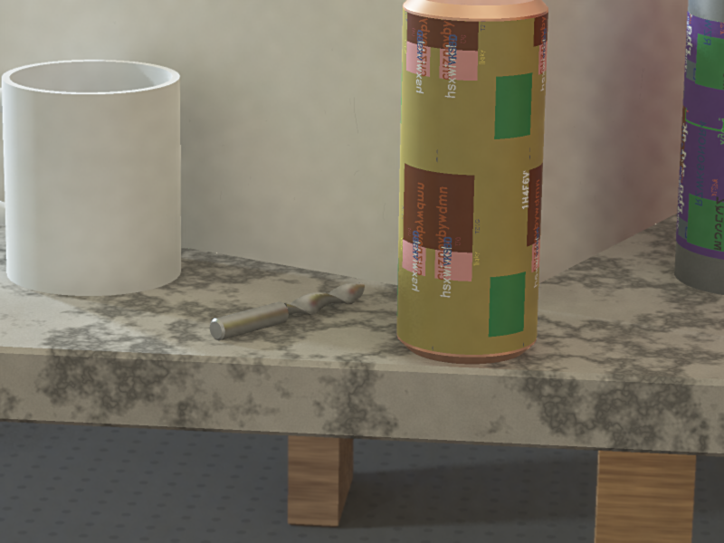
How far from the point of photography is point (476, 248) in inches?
34.60

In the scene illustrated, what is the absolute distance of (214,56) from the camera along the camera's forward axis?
1.017 metres

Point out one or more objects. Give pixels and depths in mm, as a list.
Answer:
- can (471, 177): 872 mm

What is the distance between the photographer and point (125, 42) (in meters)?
1.039

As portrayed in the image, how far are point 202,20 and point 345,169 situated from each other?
0.090m

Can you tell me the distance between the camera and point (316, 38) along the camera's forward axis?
98.9cm

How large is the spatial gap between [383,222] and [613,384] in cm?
14.9

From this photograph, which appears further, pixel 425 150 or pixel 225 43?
pixel 225 43

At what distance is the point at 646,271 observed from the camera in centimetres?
102.1

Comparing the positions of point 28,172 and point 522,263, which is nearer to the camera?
point 522,263

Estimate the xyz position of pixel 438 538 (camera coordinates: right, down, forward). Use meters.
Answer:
(0.092, 0.323, 2.914)

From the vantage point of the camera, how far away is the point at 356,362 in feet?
2.937

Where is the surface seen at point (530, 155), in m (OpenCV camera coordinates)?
(0.061, -0.042, 0.879)

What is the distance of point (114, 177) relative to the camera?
3.159 feet

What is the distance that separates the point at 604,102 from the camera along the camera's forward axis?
1030 mm

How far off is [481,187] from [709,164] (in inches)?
5.73

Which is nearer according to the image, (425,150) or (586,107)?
(425,150)

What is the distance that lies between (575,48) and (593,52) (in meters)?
0.018
